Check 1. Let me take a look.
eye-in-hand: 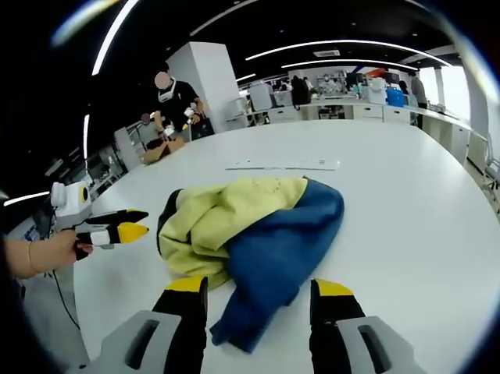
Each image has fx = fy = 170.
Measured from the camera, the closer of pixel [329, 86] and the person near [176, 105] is the person near [176, 105].
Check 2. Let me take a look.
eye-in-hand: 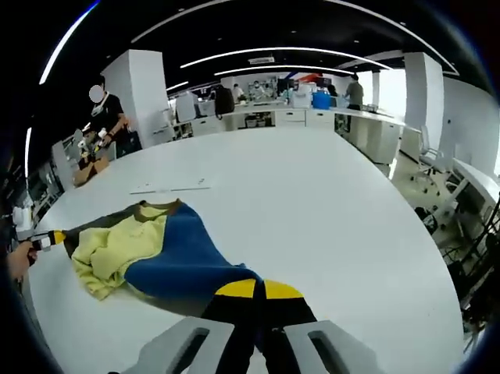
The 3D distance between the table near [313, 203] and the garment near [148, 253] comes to 0.29 meters.
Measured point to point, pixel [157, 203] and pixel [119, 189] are 0.29 meters apart.
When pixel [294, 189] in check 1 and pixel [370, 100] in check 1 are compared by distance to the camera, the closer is pixel [294, 189] in check 1.
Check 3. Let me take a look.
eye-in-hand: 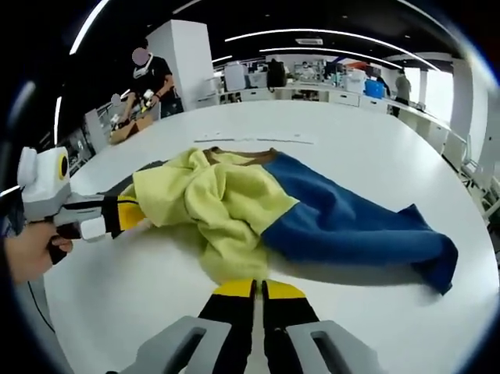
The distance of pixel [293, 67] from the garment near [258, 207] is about 6.18 meters.
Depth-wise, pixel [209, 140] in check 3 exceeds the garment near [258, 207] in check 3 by 0.23 meters.
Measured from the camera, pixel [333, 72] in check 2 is 4.17 meters away.
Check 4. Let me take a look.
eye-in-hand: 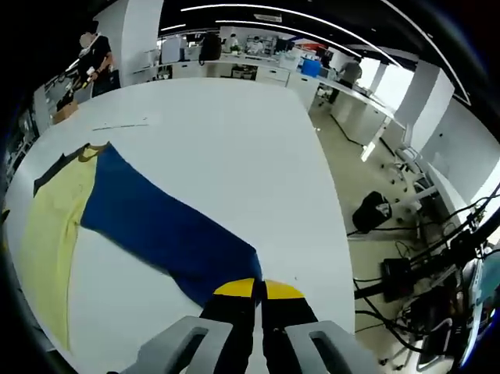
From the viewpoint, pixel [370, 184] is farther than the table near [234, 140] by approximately 1.41 meters.
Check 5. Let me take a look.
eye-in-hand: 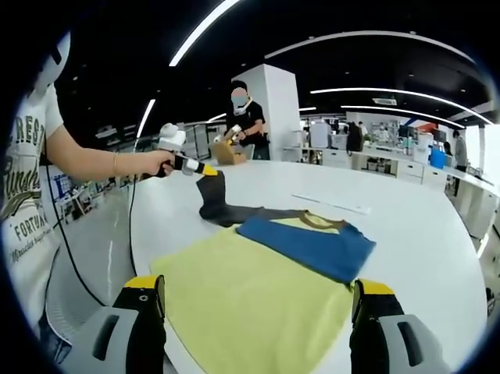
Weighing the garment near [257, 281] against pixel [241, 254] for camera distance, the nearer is the garment near [257, 281].
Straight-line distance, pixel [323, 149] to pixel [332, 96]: 4.33 meters.
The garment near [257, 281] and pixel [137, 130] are 6.27 meters apart.
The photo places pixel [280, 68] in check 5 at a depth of 2.46 meters.
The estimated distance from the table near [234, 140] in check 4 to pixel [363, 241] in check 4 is 1.45 meters.
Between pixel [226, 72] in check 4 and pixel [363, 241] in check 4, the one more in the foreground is pixel [363, 241] in check 4.
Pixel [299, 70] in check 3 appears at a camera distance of 4.05 meters.
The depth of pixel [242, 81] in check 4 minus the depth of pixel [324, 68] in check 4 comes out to -1.02 meters.
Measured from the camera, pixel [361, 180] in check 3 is 0.20 meters away.
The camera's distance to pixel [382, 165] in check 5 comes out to 3.48 meters.
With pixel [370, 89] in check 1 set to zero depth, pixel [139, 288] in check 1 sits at -1.12 meters.
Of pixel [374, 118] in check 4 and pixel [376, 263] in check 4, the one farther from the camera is pixel [374, 118] in check 4.
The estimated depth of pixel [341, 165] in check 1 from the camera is 0.32 meters.
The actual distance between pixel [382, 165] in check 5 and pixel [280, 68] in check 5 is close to 3.54 meters.
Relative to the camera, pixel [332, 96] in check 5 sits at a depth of 4.67 meters.
